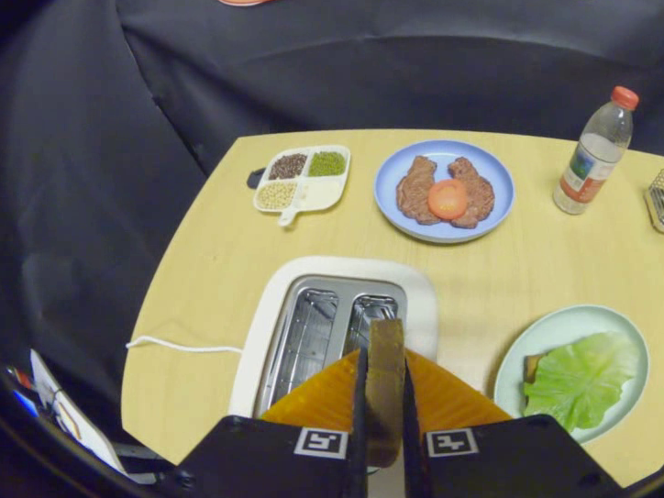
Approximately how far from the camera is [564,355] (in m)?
0.223

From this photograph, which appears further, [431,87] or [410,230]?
[431,87]

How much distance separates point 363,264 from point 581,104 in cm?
69.7

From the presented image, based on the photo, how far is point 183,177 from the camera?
78.9 cm

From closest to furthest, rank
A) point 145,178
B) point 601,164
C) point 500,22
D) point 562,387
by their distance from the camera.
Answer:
point 562,387 < point 601,164 < point 500,22 < point 145,178

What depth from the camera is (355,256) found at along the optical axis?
0.395 meters

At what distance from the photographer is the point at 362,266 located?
7.60 inches

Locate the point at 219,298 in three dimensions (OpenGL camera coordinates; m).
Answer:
(-0.170, -0.086, -0.415)

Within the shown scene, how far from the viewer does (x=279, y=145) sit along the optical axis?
577 mm

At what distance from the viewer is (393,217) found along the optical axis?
39.4 centimetres

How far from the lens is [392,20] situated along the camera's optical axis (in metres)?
0.400

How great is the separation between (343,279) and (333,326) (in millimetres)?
36

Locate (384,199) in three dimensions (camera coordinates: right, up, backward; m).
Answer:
(0.074, 0.081, -0.410)

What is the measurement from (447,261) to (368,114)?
474mm

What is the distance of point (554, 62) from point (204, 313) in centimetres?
84.8

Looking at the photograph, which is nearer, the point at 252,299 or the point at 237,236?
the point at 252,299

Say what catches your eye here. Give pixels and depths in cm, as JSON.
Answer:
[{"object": "toaster", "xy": [334, 321], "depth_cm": 18.6}, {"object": "bread slice", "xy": [384, 376], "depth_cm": 11.0}]

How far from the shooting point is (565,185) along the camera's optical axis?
316 millimetres
